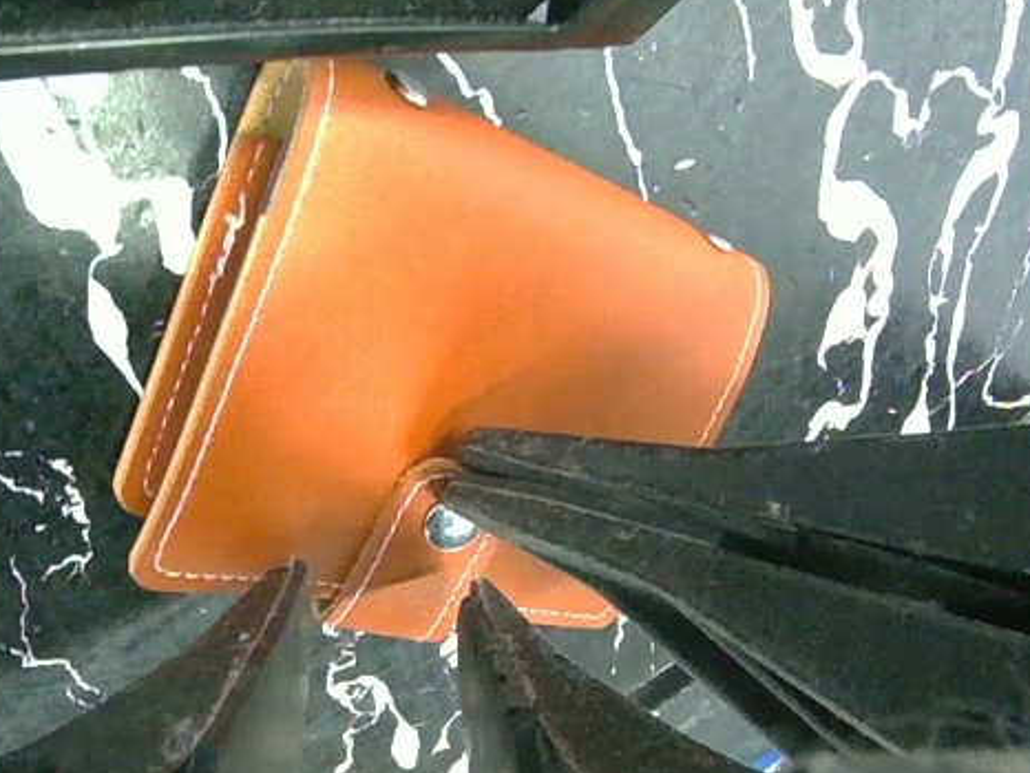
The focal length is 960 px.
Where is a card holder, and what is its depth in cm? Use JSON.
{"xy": [443, 312], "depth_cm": 13.3}
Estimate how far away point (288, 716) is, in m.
0.126
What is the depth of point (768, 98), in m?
0.175
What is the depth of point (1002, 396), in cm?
27.6
